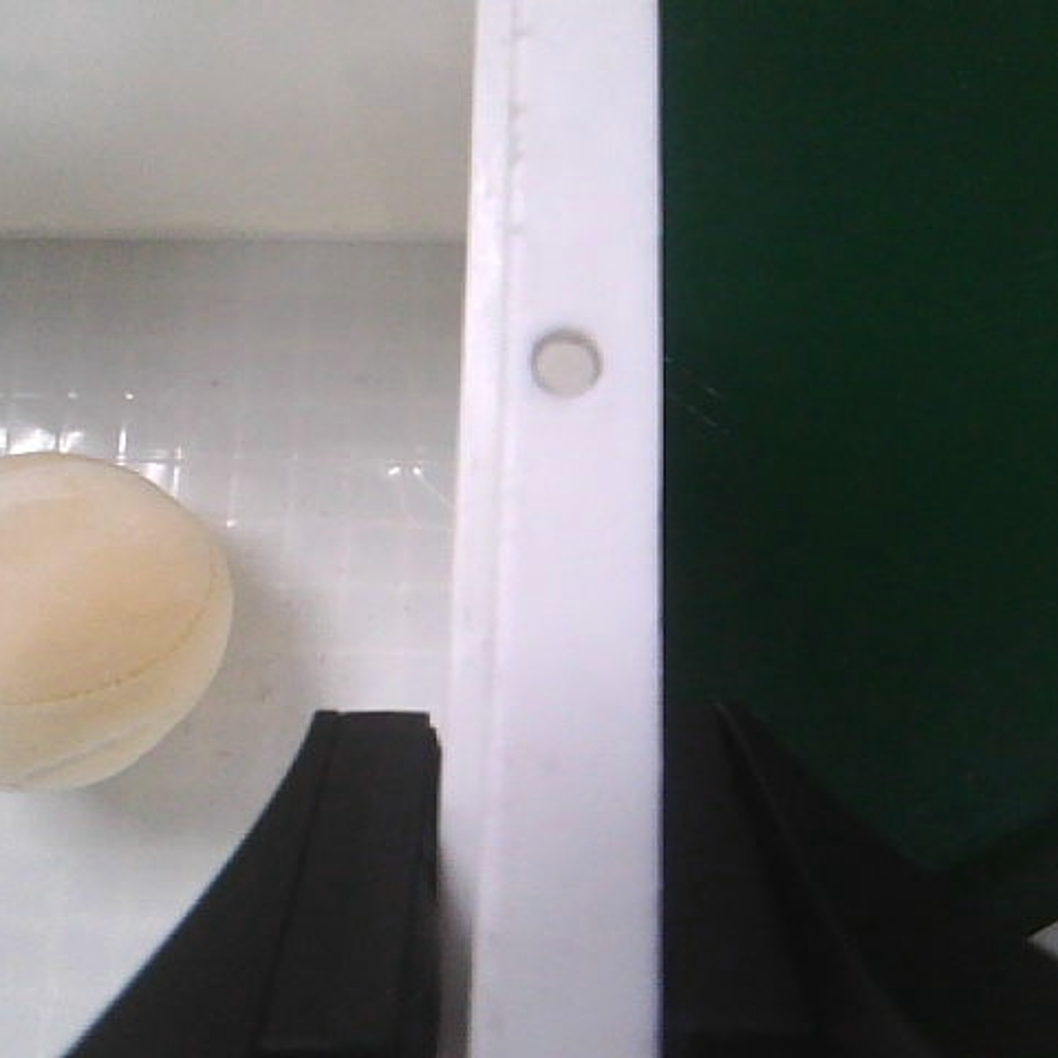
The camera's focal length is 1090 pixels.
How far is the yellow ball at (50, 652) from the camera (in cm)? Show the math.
Actual span ≈ 8.2 cm
Edges: (50, 455), (50, 790)
Apparent span = 790 − 455 = 335 px
Distance = focal length × actual span ÷ apparent span = 1090 × 8.2 ÷ 335 = 26.7 cm
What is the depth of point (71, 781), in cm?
26.7
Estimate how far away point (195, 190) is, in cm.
32.0
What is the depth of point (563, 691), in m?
0.090
